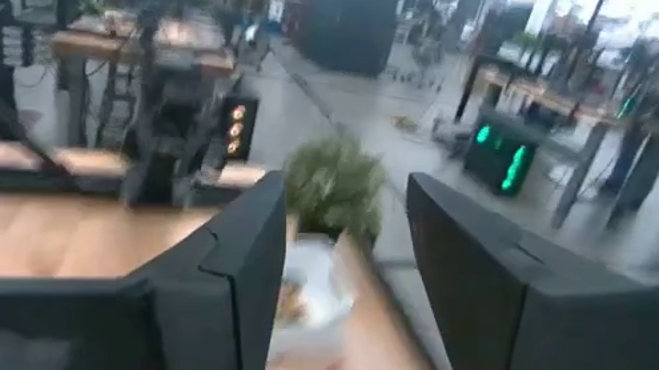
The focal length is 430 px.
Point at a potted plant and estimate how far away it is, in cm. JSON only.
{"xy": [336, 173], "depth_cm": 65.1}
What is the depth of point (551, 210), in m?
3.512
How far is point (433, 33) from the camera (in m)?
5.095
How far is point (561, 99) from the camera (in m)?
3.444
